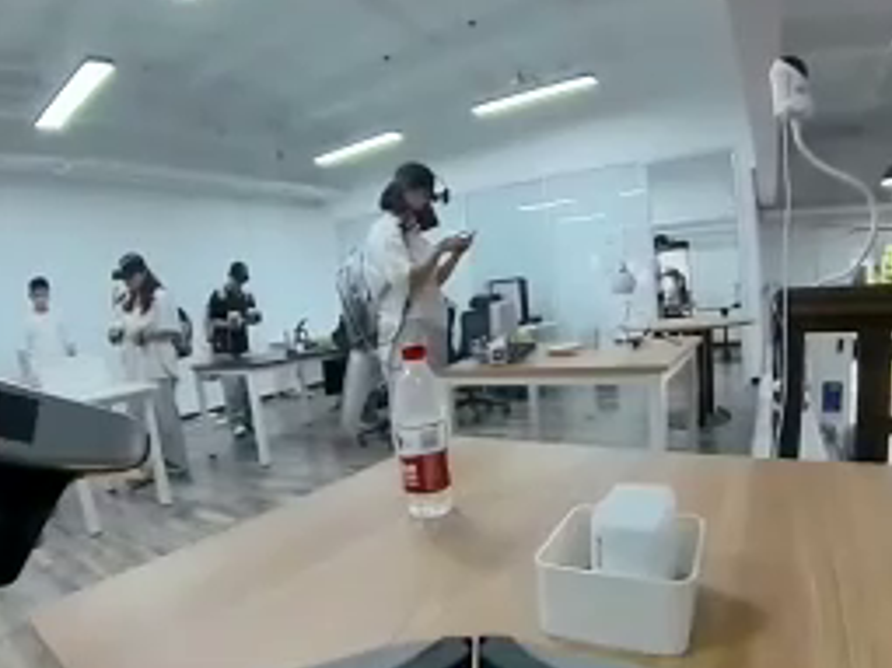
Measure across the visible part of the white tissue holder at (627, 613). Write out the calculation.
Actual size ≈ 12.4 cm
Edges: (535, 571), (699, 587)
Apparent size = sqrt((699 - 535)^2 + (587 - 571)^2) = 165 px
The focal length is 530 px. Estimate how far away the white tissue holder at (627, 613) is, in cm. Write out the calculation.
Depth = focal length * actual size / apparent size = 530 * 12.4 / 165 = 39.8 cm
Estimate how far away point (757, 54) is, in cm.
209.1
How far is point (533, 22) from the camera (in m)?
4.328
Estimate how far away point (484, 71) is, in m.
5.051
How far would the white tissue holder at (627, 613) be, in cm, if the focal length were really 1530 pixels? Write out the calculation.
Depth = focal length * actual size / apparent size = 1530 * 12.4 / 165 = 115.0 cm
